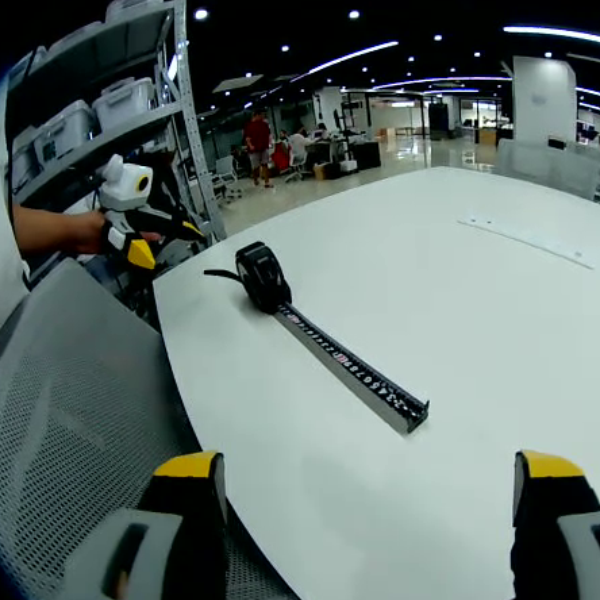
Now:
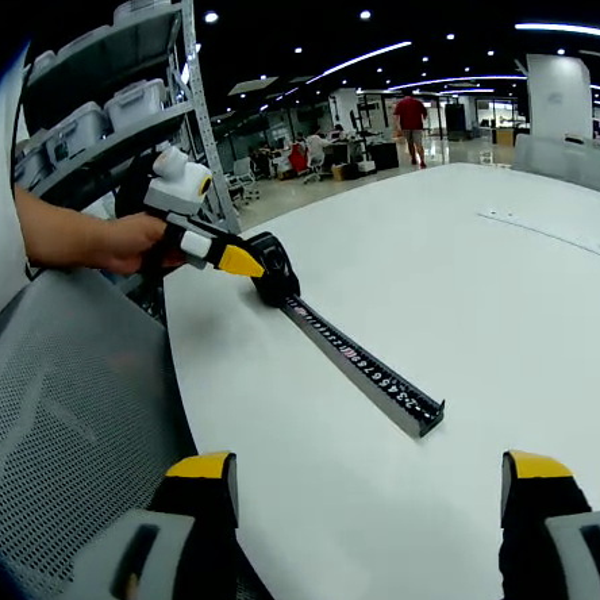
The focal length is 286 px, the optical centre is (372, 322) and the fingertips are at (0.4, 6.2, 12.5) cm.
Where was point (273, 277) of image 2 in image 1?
[267, 286]
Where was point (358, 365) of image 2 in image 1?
[350, 370]
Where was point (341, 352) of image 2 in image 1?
[334, 357]
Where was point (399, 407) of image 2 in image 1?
[389, 407]
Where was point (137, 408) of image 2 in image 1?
[141, 415]
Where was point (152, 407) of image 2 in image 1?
[155, 412]
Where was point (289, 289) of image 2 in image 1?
[282, 297]
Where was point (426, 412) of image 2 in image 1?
[412, 411]
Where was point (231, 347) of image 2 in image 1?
[227, 353]
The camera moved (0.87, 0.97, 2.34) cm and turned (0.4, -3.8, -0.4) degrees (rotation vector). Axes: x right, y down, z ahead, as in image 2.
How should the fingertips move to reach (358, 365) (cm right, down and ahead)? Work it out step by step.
Same point in image 1: (350, 370)
Lens distortion: small
With the camera's turn undone = (350, 370) rotated by (-0.4, 3.8, 0.4) degrees = (369, 372)
Shift in x = 369 - 358 = 11 px
Pixels from centre = 369 - 372 = -3 px
Depth = (focal length * move right - pixels from centre * move ahead) / shift = (286 * 0.87 - (-3) * 2.34) / 11 = (248.82 - (-7.02)) / 11 = 255.84 / 11 = 23.3 cm
Right of the camera = (x - centre x) * depth / focal length = (358 - 372) * 23.3 / 286 = -1.1 cm
Down from the camera = (y - centre y) * depth / focal length = (365 - 322) * 23.3 / 286 = 3.5 cm
Offset = (right, down, depth) - fingertips = (-1.1, 3.5, 23.3) - (0.4, 6.2, 12.5) = (-1.5, -2.7, 10.8) cm
Between the fingers? no
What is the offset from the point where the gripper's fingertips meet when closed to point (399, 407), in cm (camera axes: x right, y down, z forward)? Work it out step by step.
Same point in image 1: (389, 407)
Lens distortion: small
With the camera's turn undone = (389, 407) rotated by (-0.4, 3.8, 0.4) degrees = (408, 410)
Shift in x = 408 - 399 = 9 px, too small to triangulate
Depth by eye ~ 20.1 cm
Right of the camera ~ 2.0 cm
Down from the camera ~ 6.2 cm
Offset = (right, down, depth) - fingertips = (2.0, 6.2, 20.1) - (0.4, 6.2, 12.5) = (1.6, 0.0, 7.6) cm
Between the fingers? no
